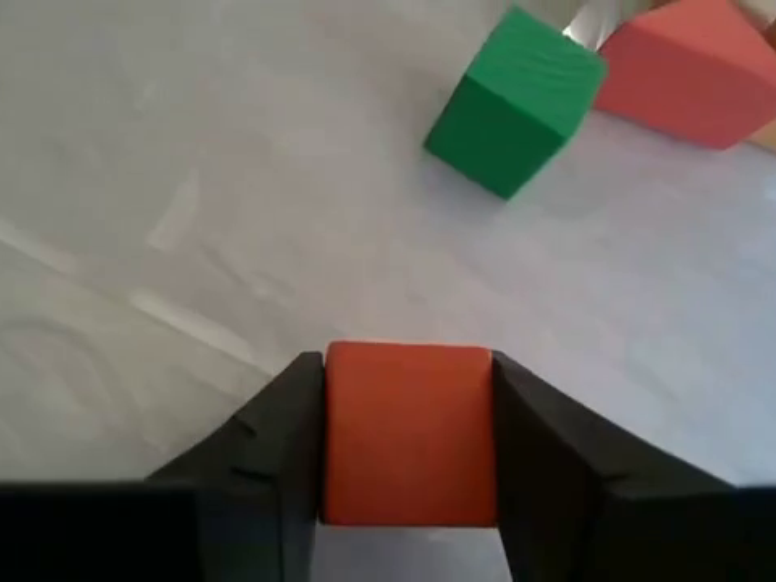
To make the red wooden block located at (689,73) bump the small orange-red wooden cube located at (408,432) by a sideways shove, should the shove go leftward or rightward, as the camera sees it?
leftward
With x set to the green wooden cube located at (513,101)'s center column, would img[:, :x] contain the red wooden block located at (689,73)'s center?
no
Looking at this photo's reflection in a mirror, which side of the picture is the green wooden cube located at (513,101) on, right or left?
left
